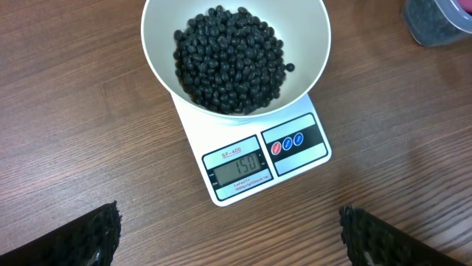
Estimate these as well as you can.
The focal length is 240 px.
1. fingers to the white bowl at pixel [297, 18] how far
229 mm.
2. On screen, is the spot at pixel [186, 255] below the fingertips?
Yes.
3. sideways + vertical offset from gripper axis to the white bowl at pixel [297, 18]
64 mm to the right; 70 mm up.
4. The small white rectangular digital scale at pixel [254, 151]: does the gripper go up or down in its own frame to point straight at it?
Down.
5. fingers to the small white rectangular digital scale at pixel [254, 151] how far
181 mm.
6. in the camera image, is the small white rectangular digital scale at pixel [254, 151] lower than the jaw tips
No.
